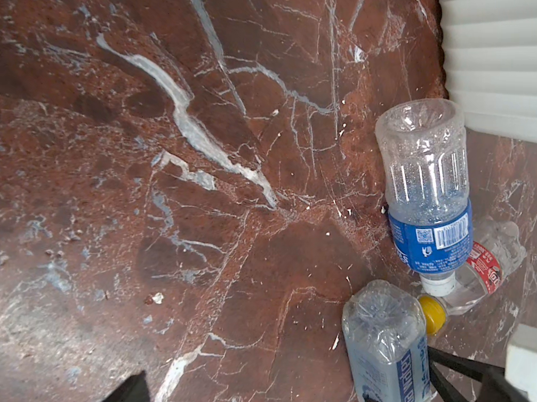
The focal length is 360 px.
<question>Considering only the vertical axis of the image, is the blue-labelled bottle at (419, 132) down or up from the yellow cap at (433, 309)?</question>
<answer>up</answer>
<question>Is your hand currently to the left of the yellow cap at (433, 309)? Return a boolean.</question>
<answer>true</answer>
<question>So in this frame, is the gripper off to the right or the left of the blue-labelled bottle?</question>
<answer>left</answer>
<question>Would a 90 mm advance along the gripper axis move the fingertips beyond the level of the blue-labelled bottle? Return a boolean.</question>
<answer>false</answer>
